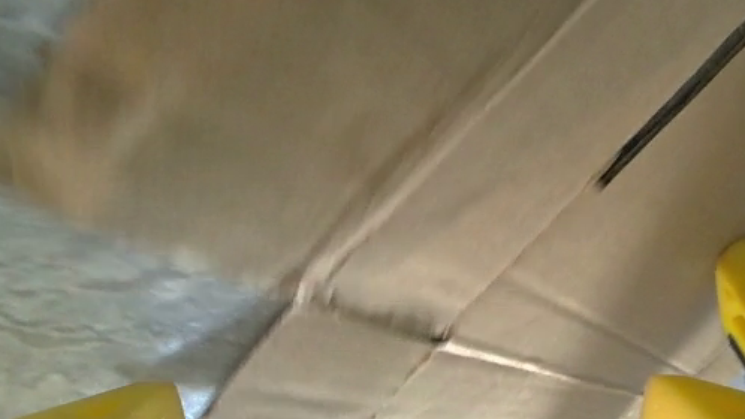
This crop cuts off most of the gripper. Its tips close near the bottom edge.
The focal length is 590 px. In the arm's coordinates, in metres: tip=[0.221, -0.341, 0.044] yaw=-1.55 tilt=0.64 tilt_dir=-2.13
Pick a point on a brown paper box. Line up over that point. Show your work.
Brown paper box: at (356, 78)
Going straight down, the gripper lands at: (325, 282)
Error right in the picture ≈ 0.010 m
Error up in the picture ≈ 0.043 m
Picture right, in the arm's axes = (cos(yaw), sin(yaw)) = (cos(-1.55), sin(-1.55)) = (0.021, -1.000)
Picture up, in the arm's axes = (-sin(yaw), cos(yaw)) = (1.000, 0.021)
Move = error right × picture right + error up × picture up = 0.010 × (0.021, -1.000) + 0.043 × (1.000, 0.021) = (0.043, -0.009) m
Goal = tip + move = (0.221, -0.341) + (0.043, -0.009) = (0.264, -0.350) m
Length of the move = √(0.043² + (-0.009)²) = 0.044 m
Already lined up (within 0.02 m)? 0.044 ≥ 0.02, so no
